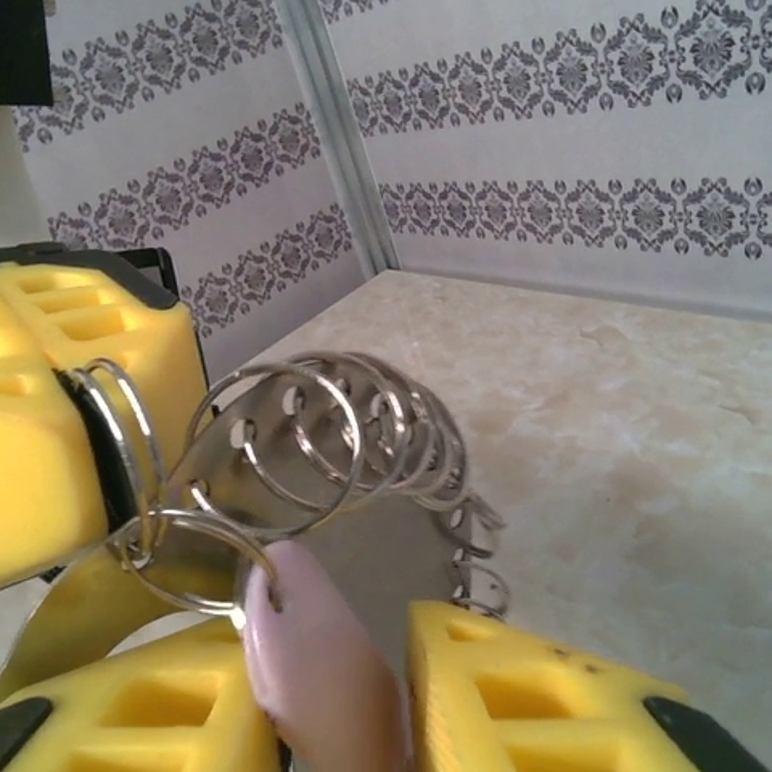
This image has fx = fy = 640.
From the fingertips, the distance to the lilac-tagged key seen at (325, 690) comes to 0.026 metres.
